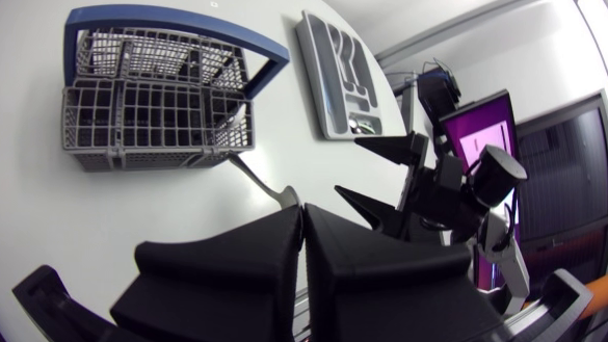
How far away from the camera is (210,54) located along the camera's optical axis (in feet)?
0.84

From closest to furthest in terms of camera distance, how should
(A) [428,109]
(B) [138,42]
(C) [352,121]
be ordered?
(B) [138,42] < (C) [352,121] < (A) [428,109]

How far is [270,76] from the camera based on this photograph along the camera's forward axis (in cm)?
23.4

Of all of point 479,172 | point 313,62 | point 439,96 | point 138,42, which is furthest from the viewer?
point 439,96

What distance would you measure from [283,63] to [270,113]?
0.804ft

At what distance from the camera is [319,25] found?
0.58 metres

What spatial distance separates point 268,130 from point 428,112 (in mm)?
1241

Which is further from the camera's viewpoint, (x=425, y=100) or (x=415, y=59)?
(x=415, y=59)

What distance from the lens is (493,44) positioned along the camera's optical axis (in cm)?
118.4

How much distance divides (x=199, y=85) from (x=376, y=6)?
3.277ft

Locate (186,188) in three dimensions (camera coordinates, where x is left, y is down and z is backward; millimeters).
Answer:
(172, 29, -316)

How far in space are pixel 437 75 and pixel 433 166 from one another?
0.56 metres

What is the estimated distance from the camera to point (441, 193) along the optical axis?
218 millimetres

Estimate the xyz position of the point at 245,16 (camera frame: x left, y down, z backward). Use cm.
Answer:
(13.8, -36.1, -45.4)

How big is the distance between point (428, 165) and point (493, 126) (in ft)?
1.55

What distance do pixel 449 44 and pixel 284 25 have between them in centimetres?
132.9

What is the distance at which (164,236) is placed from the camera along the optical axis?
27.9 centimetres

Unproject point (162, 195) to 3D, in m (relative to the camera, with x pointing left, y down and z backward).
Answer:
(0.198, 0.039, -0.289)

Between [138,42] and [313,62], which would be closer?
[138,42]

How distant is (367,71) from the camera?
716 millimetres

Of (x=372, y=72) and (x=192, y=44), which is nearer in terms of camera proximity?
(x=192, y=44)

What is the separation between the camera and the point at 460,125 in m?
1.07

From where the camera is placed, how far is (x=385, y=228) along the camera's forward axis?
254 mm
